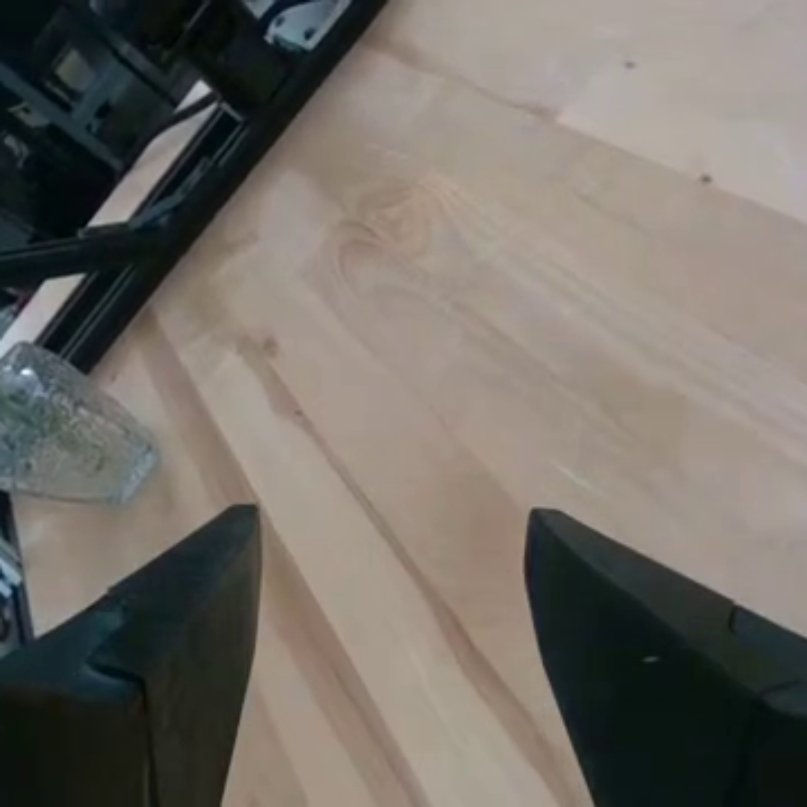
if the gripper stays where it is, does the vase have to go left to line up with it?
Nope.

Does pushing the gripper 50 cm ahead make its fingertips undershoot the vase?
Nope.

